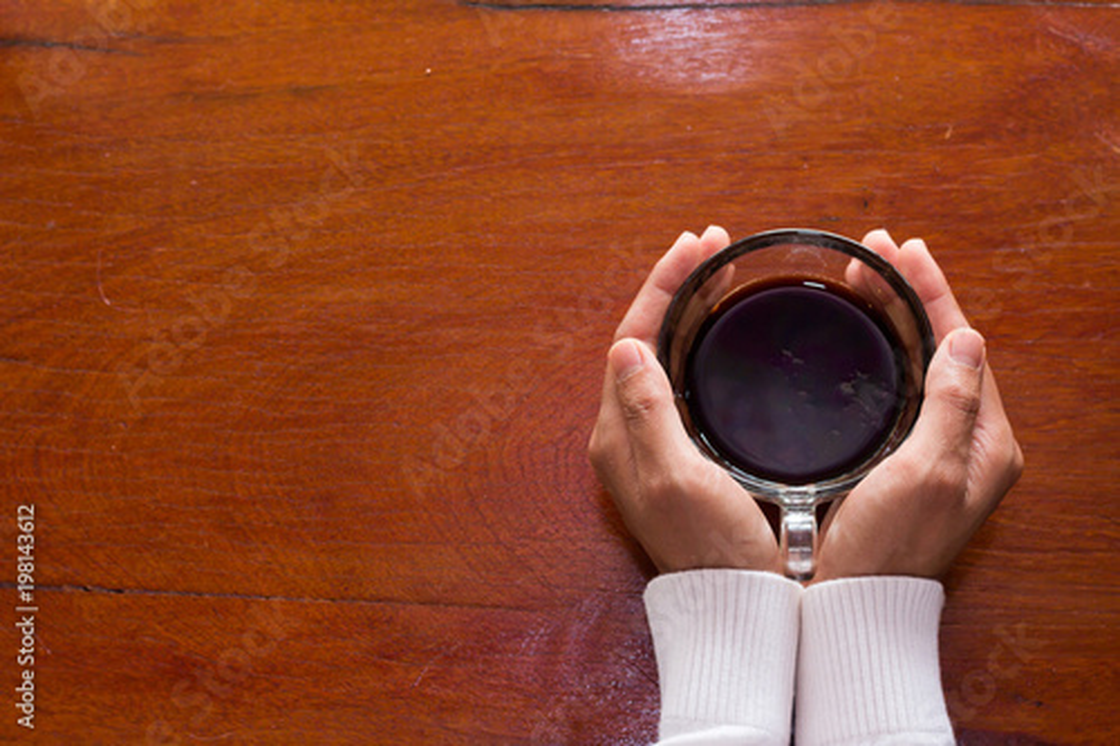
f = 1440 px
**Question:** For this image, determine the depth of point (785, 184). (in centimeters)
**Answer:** 56 centimeters.

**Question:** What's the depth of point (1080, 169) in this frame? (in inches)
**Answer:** 22 inches.

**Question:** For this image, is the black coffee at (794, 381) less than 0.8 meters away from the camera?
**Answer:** Yes.

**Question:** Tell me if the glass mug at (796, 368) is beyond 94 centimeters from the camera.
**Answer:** No.

